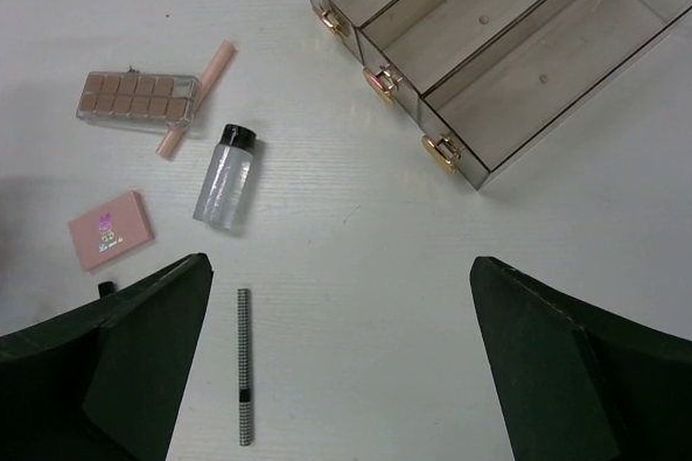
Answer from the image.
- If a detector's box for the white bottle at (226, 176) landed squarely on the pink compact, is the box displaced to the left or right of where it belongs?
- left
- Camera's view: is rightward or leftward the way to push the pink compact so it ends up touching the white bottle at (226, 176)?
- rightward
